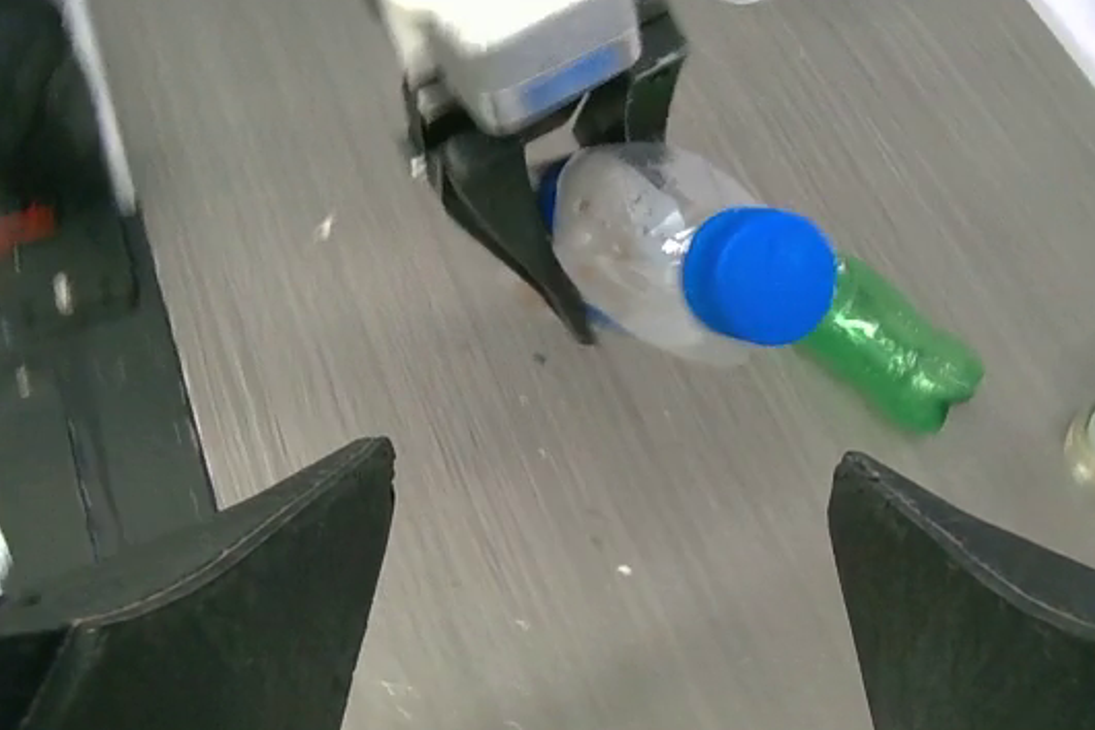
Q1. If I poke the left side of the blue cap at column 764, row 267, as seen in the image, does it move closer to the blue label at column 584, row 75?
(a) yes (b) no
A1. b

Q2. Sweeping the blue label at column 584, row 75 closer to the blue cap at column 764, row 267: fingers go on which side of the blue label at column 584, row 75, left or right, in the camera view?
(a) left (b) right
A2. a

